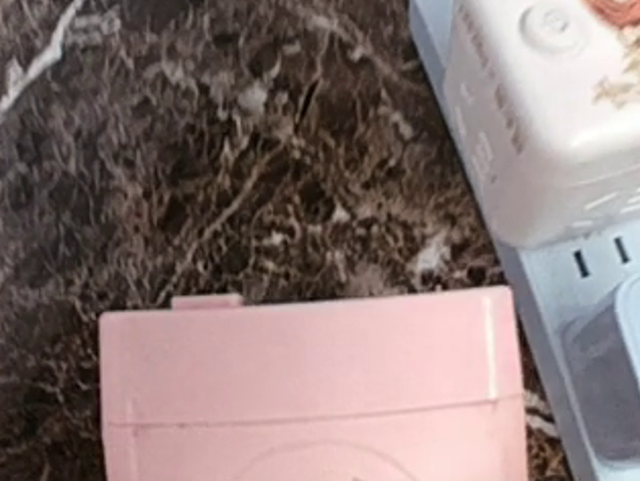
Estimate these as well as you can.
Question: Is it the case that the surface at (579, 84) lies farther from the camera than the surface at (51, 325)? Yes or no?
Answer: no

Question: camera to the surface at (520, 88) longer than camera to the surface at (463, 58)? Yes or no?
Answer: no

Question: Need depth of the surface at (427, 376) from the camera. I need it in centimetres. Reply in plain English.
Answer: The surface at (427, 376) has a depth from the camera of 9.1 cm.

